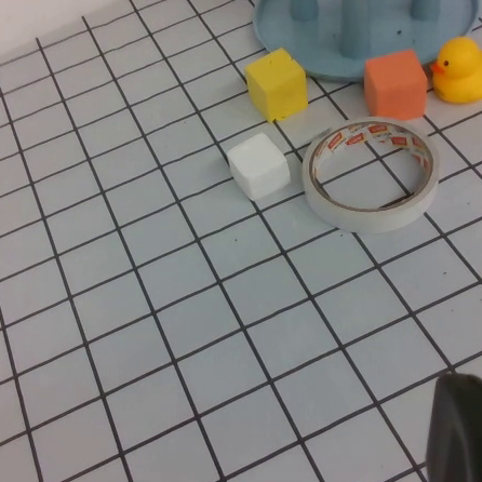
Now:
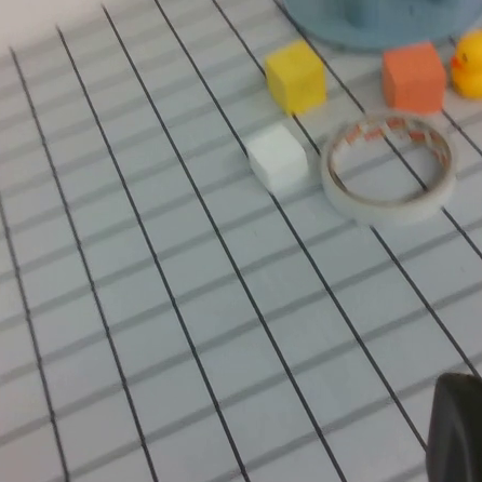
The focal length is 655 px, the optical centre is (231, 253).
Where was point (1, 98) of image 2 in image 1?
out of view
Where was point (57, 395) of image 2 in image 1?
[32, 406]
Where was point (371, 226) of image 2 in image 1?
[353, 232]
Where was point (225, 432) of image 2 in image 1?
[205, 442]
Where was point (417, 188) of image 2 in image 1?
[400, 193]
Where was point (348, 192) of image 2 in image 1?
[330, 199]
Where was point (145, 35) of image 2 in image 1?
[126, 45]
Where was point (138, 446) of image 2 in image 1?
[116, 457]
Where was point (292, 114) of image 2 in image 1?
[273, 121]
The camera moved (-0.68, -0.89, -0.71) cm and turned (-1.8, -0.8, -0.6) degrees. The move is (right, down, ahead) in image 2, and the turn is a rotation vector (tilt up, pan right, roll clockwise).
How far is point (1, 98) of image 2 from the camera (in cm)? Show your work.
Match in image 1: out of view, so can't triangulate
Depth ≈ 60.5 cm
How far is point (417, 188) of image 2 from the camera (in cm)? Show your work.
Match in image 1: (400, 193)
Lens distortion: small
Corrected for the turn = (400, 193) rotated by (1.8, 0.8, 0.6) degrees = (411, 174)
Shift in y = 174 - 188 = -14 px
Pixels from centre = 174 - 253 = -79 px
Depth = (focal length · move down - pixels from centre · move ahead) / shift = (655 · (-0.89) - (-79) · (-0.71)) / (-14) = (-582.95 - 56.09) / (-14) = -639.04 / (-14) = 45.6 cm
